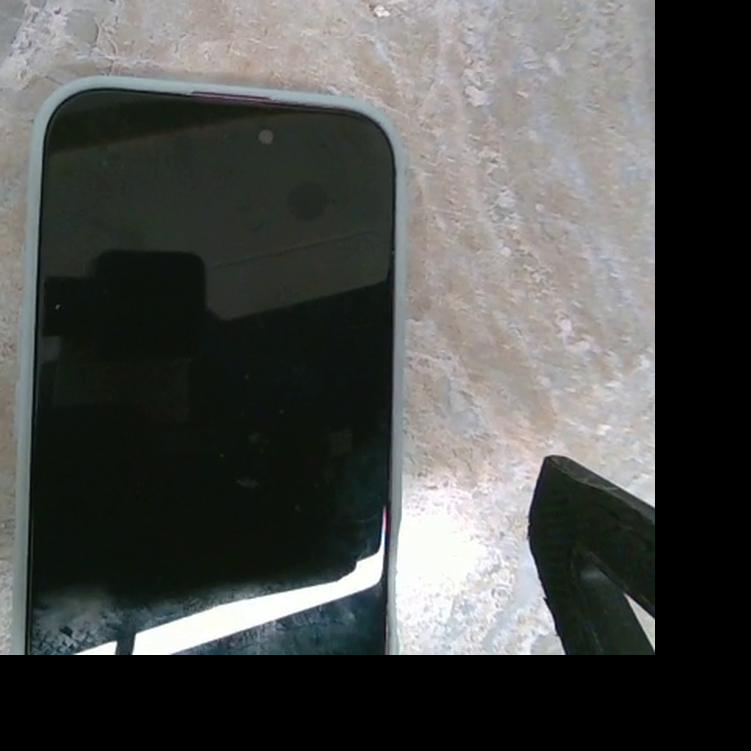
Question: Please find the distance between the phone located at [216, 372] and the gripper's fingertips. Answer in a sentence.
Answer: The gap between the jaw tips and the phone located at [216, 372] is about 3cm.

